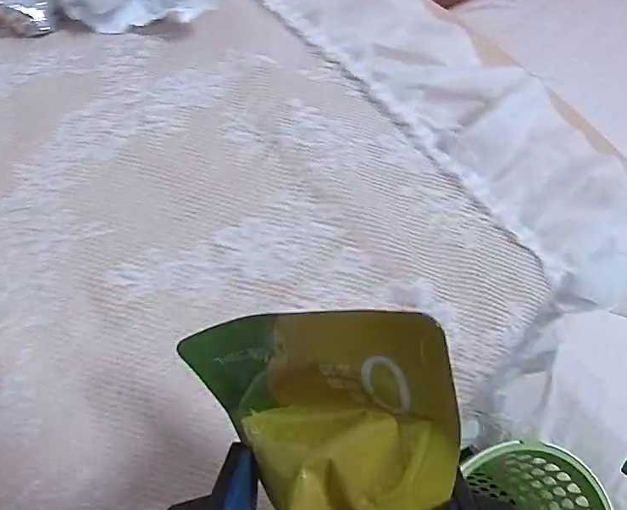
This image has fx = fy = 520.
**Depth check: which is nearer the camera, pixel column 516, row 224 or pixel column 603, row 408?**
pixel column 516, row 224

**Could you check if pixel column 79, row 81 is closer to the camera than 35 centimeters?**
Yes.

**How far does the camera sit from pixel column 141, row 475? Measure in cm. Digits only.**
15.6

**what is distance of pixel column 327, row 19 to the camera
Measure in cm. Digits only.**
28.5

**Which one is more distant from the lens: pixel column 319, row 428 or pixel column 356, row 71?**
pixel column 356, row 71

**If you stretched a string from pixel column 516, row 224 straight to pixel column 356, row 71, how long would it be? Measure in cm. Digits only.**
11.5

